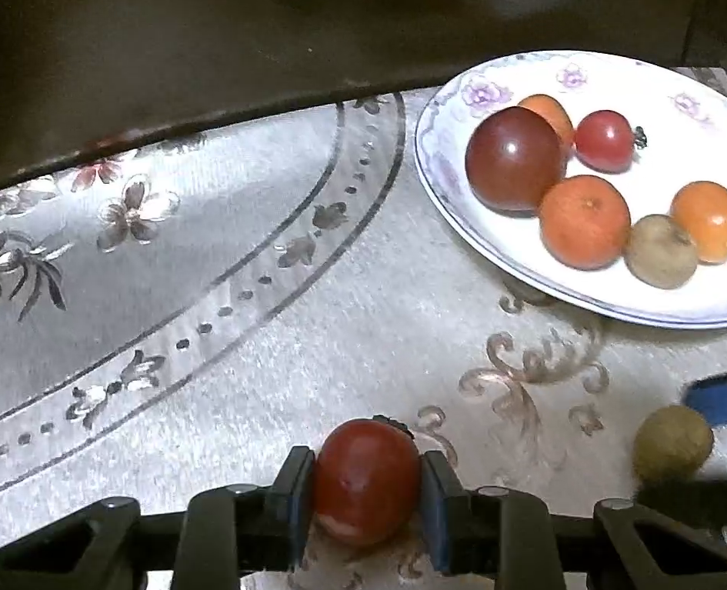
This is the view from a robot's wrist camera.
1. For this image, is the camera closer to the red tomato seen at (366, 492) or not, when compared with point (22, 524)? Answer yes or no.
Yes.
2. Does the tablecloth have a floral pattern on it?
Yes, there are flowers and leaves on the tablecloth.
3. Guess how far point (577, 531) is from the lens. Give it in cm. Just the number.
9.3
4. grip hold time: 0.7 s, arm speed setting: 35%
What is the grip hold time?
The grip hold time is 0.7 s.
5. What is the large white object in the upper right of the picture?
A plate with fruit on it
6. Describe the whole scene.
A black gripper holds a round red tomato-like object above a silvery patterned tablecloth. In the upper right is a white plate with a floral design, holding several red, orange and brownish fruits. Another round brownish-green fruit is at the lower right, near a dark object and something blue.
